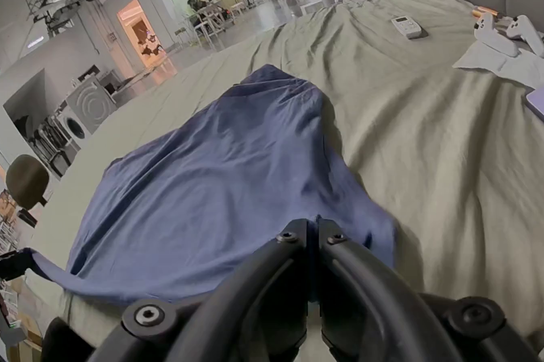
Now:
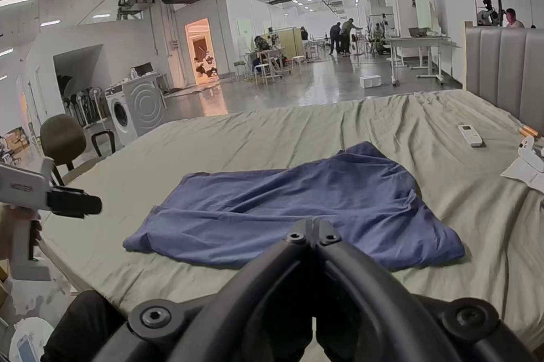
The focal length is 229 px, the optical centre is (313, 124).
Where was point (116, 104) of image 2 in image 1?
[68, 120]
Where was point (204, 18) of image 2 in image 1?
out of view
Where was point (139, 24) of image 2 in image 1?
[72, 32]
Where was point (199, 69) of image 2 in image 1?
[145, 51]
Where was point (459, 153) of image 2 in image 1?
[392, 50]
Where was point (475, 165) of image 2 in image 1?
[414, 60]
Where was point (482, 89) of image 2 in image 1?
out of view
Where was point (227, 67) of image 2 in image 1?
[170, 38]
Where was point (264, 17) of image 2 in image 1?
out of view
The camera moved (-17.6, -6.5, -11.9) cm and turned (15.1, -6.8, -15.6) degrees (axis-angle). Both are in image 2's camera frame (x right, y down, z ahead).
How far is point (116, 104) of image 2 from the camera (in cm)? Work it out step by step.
Same point in image 1: (68, 120)
Lens distortion: too large to triangulate
Depth by eye ≈ 220.1 cm
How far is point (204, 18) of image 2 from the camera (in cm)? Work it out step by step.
Same point in image 1: out of view, so can't triangulate
Depth by eye ≈ 672.8 cm
